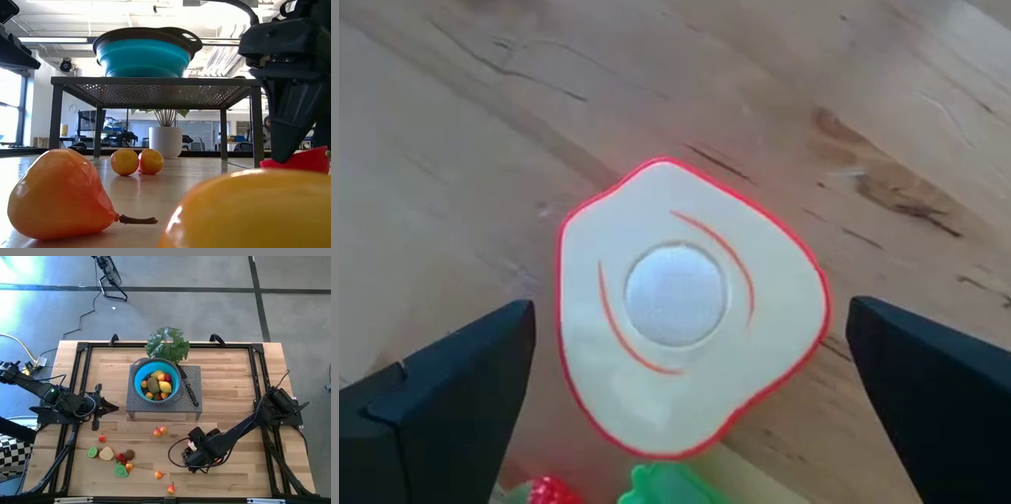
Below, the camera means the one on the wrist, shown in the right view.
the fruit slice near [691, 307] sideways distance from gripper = left: 3 millimeters
